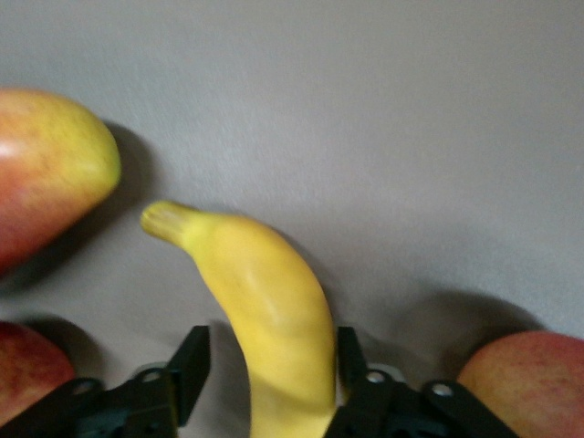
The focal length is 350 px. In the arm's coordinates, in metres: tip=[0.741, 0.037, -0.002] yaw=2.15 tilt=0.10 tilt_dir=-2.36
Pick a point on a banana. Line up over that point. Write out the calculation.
Banana: pixel (266, 289)
Going straight down, the gripper lands at: (272, 356)
Offset right in the picture ~ 0.002 m
Offset up in the picture ~ 0.037 m
Picture right, in the arm's axes = (cos(yaw), sin(yaw)) = (cos(2.15), sin(2.15)) = (-0.547, 0.837)
Picture up, in the arm's axes = (-sin(yaw), cos(yaw)) = (-0.837, -0.547)
Move = offset right * picture right + offset up * picture up = 0.002 * (-0.547, 0.837) + 0.037 * (-0.837, -0.547) = (-0.032, -0.019) m
Goal = tip + move = (0.741, 0.037) + (-0.032, -0.019) = (0.709, 0.018) m
Distance to move = sqrt((-0.032)**2 + (-0.019)**2) = 0.037 m
Lined up to begin with (within 0.02 m)? 0.037 >= 0.02, so no
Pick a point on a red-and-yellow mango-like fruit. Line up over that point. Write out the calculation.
Red-and-yellow mango-like fruit: pixel (59, 155)
Going straight down, the gripper lands at: (272, 356)
Offset right in the picture ~ -0.068 m
Offset up in the picture ~ 0.086 m
Picture right, in the arm's axes = (cos(yaw), sin(yaw)) = (cos(2.15), sin(2.15)) = (-0.547, 0.837)
Picture up, in the arm's axes = (-sin(yaw), cos(yaw)) = (-0.837, -0.547)
Move = offset right * picture right + offset up * picture up = -0.068 * (-0.547, 0.837) + 0.086 * (-0.837, -0.547) = (-0.035, -0.104) m
Goal = tip + move = (0.741, 0.037) + (-0.035, -0.104) = (0.706, -0.067) m
Distance to move = sqrt((-0.035)**2 + (-0.104)**2) = 0.110 m
Lined up to begin with (within 0.02 m)? 0.110 >= 0.02, so no
